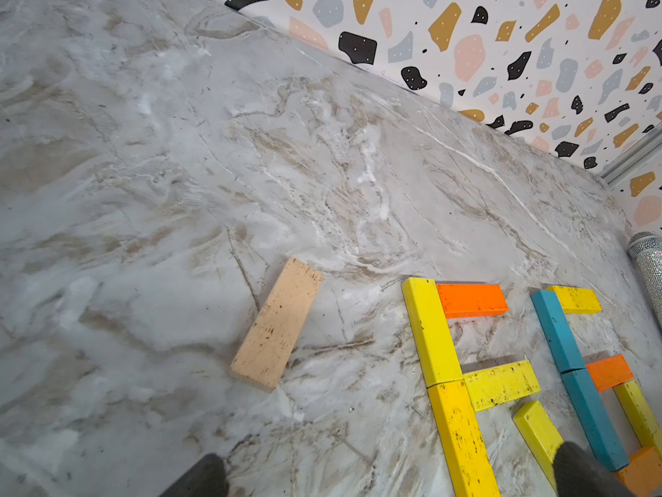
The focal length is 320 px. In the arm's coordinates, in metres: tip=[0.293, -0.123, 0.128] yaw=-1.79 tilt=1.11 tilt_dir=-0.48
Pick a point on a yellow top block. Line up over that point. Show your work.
Yellow top block: at (432, 334)
Going straight down, the gripper lands at: (285, 488)
Gap right in the picture ≈ 0.102 m
Gap up in the picture ≈ 0.105 m
Picture right, in the arm's axes = (cos(yaw), sin(yaw)) = (cos(-1.79), sin(-1.79)) = (-0.217, -0.976)
Picture up, in the arm's axes = (-sin(yaw), cos(yaw)) = (0.976, -0.217)
Move = gap right × picture right + gap up × picture up = 0.102 × (-0.217, -0.976) + 0.105 × (0.976, -0.217) = (0.080, -0.122) m
New position = tip + move = (0.293, -0.123) + (0.080, -0.122) = (0.373, -0.245) m
Distance to move = √(0.080² + (-0.122)²) = 0.146 m
Lined up already (within 0.02 m)? 0.146 ≥ 0.02, so no
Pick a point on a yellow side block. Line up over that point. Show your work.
Yellow side block: at (472, 475)
Going straight down, the gripper lands at: (285, 488)
Gap right in the picture ≈ 0.128 m
Gap up in the picture ≈ 0.009 m
Picture right, in the arm's axes = (cos(yaw), sin(yaw)) = (cos(-1.79), sin(-1.79)) = (-0.217, -0.976)
Picture up, in the arm's axes = (-sin(yaw), cos(yaw)) = (0.976, -0.217)
Move = gap right × picture right + gap up × picture up = 0.128 × (-0.217, -0.976) + 0.009 × (0.976, -0.217) = (-0.019, -0.127) m
New position = tip + move = (0.293, -0.123) + (-0.019, -0.127) = (0.274, -0.250) m
Distance to move = √((-0.019)² + (-0.127)²) = 0.128 m
Lined up already (within 0.02 m)? 0.128 ≥ 0.02, so no
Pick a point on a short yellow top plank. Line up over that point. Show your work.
Short yellow top plank: at (538, 430)
Going straight down, the gripper lands at: (285, 488)
Gap right in the picture ≈ 0.209 m
Gap up in the picture ≈ 0.043 m
Picture right, in the arm's axes = (cos(yaw), sin(yaw)) = (cos(-1.79), sin(-1.79)) = (-0.217, -0.976)
Picture up, in the arm's axes = (-sin(yaw), cos(yaw)) = (0.976, -0.217)
Move = gap right × picture right + gap up × picture up = 0.209 × (-0.217, -0.976) + 0.043 × (0.976, -0.217) = (-0.003, -0.213) m
New position = tip + move = (0.293, -0.123) + (-0.003, -0.213) = (0.290, -0.336) m
Distance to move = √((-0.003)² + (-0.213)²) = 0.213 m
Lined up already (within 0.02 m)? 0.213 ≥ 0.02, so no
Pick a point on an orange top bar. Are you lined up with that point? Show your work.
Orange top bar: at (466, 301)
Going straight down, the gripper lands at: (285, 488)
Gap right in the picture ≈ 0.147 m
Gap up in the picture ≈ 0.146 m
Picture right, in the arm's axes = (cos(yaw), sin(yaw)) = (cos(-1.79), sin(-1.79)) = (-0.217, -0.976)
Picture up, in the arm's axes = (-sin(yaw), cos(yaw)) = (0.976, -0.217)
Move = gap right × picture right + gap up × picture up = 0.147 × (-0.217, -0.976) + 0.146 × (0.976, -0.217) = (0.111, -0.175) m
New position = tip + move = (0.293, -0.123) + (0.111, -0.175) = (0.404, -0.298) m
Distance to move = √(0.111² + (-0.175)²) = 0.207 m
Lined up (within 0.02 m)? 0.207 ≥ 0.02, so no
